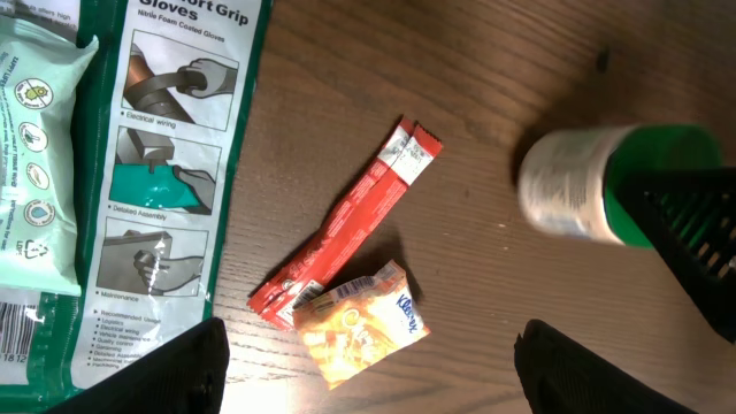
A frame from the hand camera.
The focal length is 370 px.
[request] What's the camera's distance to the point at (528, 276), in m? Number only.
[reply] 0.287
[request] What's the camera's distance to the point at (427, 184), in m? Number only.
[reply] 0.253
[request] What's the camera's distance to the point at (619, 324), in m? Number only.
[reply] 0.320
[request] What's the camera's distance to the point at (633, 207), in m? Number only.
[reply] 0.170
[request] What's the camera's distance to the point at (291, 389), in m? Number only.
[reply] 0.251
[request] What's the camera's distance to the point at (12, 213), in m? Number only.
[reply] 0.170
